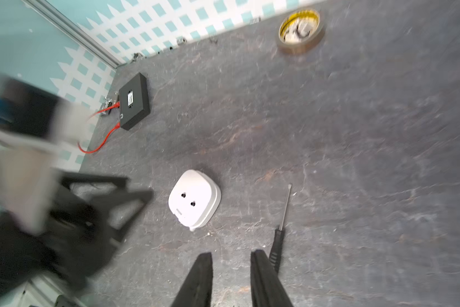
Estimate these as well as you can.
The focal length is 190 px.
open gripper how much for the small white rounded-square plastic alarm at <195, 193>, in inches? 3.8 inches
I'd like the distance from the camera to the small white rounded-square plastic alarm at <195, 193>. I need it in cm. 35.4 centimeters
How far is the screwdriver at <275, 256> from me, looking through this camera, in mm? 293 millimeters
